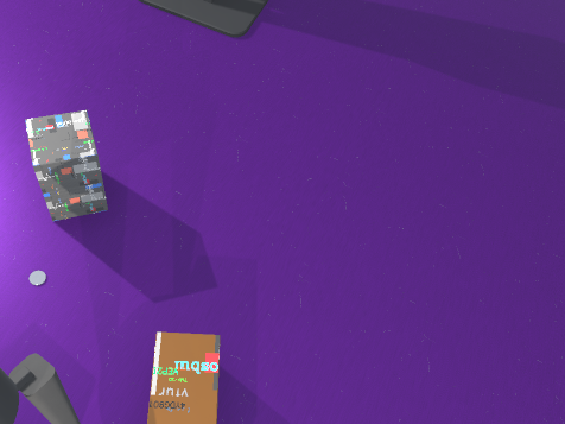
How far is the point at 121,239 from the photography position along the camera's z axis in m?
0.693

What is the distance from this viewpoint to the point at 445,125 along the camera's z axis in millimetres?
913

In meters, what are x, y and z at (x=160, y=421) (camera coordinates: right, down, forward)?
(-0.115, 0.198, 0.496)

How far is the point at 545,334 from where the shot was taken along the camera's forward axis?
0.728m

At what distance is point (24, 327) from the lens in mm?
609

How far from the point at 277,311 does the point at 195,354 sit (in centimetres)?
16.3

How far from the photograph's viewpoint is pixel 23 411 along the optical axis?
56.0 cm

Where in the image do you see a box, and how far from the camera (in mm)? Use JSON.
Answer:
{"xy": [67, 164], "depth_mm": 609}

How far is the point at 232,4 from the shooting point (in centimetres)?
97.7

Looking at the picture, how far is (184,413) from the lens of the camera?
504 millimetres

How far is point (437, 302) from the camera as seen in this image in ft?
2.381

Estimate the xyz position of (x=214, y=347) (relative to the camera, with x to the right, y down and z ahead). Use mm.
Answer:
(-71, 139, 544)
